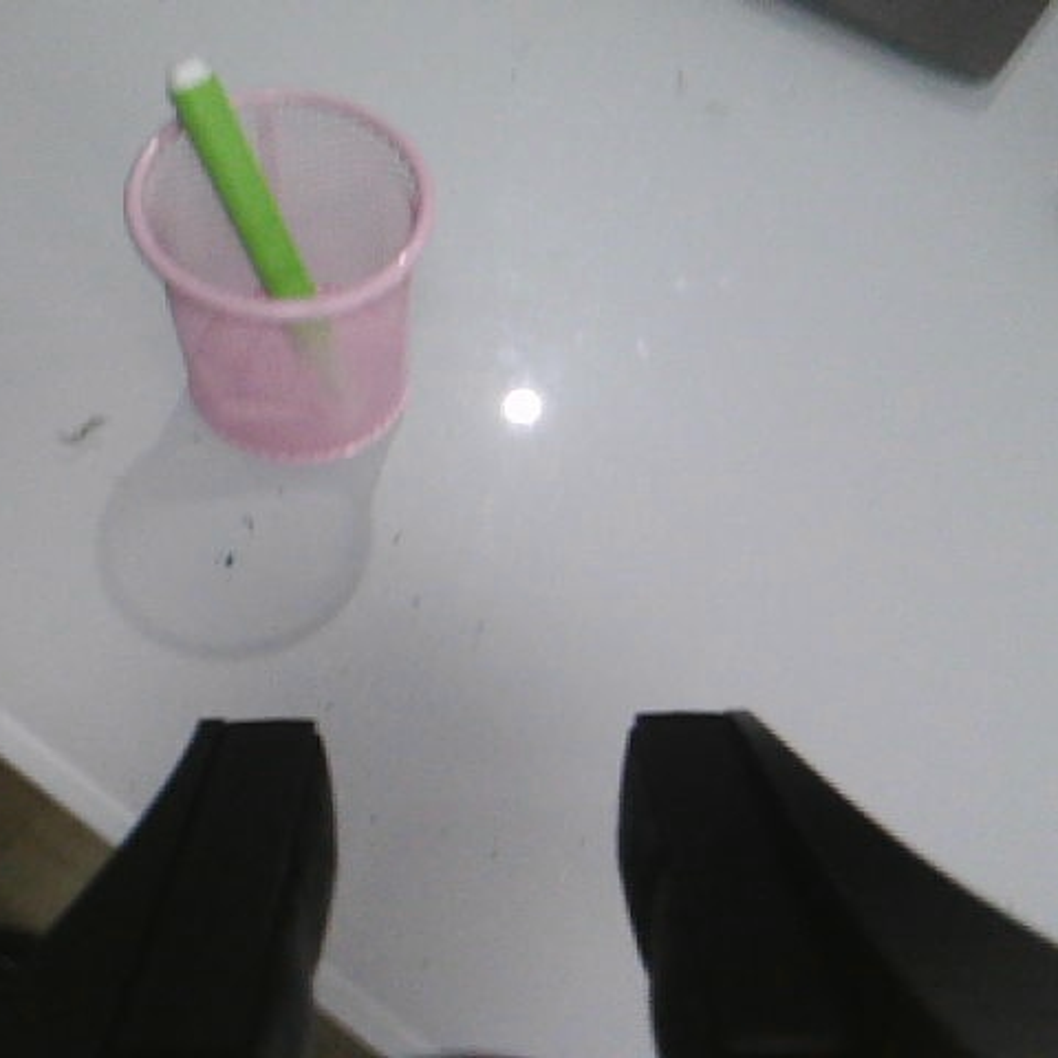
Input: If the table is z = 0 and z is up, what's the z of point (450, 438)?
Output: ~0 millimeters
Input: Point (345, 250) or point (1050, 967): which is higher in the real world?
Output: Point (1050, 967)
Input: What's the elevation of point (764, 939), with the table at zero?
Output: ~260 millimeters
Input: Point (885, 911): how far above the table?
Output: ~265 millimeters
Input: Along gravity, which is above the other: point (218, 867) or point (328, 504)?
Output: Point (218, 867)
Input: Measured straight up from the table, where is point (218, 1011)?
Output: ~263 millimeters
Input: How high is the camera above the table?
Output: ~344 millimeters
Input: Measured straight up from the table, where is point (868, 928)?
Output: ~266 millimeters
